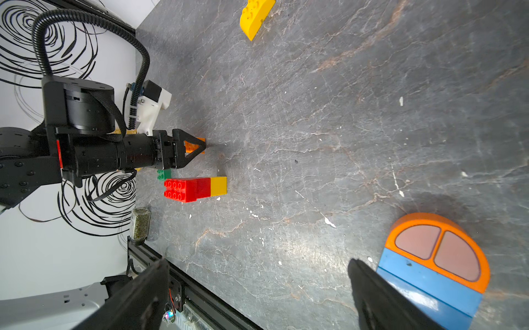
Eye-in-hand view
Prompt: lateral offset of the yellow rounded-top lego brick near [256, 10] from the gripper fingers? I need it in m. Format: JSON Positive means right.
Response: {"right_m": -0.008}

Prompt: How far ahead of your fingertips is the yellow rounded-top lego brick near [256, 10], counting only the way the gripper faces? I need it in m. Format: JSON
Response: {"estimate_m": 0.296}

Prompt: In the gripper's frame of reference, is the yellow rounded-top lego brick near [256, 10] up or down from the jaws' axis, and how much? I need it in m. Format: JSON Use signs: + is up.
Response: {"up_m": 0.160}

